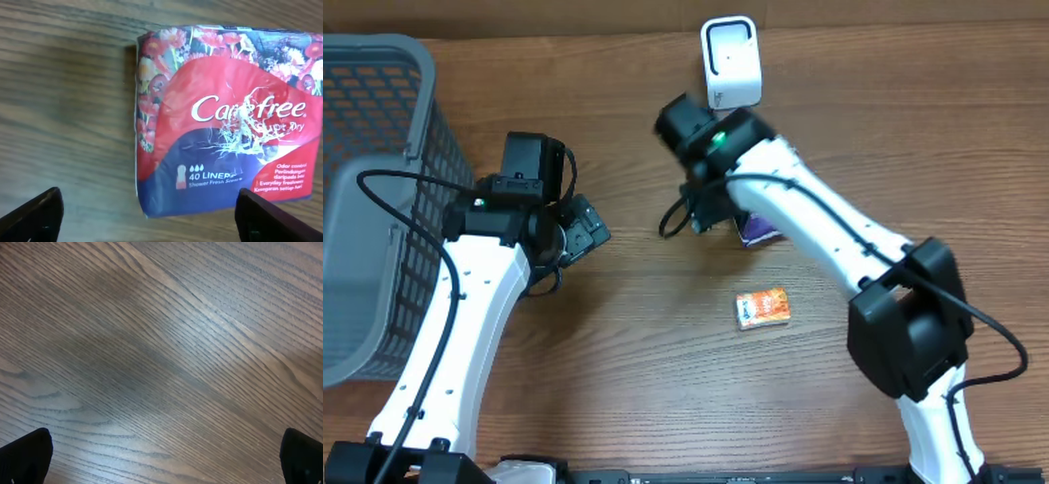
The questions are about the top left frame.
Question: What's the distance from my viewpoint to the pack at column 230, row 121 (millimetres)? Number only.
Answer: 125

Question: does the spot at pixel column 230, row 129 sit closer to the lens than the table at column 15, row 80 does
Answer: Yes

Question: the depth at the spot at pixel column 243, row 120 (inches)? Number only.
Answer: 5.0

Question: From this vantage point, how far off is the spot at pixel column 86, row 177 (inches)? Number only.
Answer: 7.3

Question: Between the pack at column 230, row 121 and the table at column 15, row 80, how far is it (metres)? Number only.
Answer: 0.155

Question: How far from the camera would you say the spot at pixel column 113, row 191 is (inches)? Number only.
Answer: 7.6

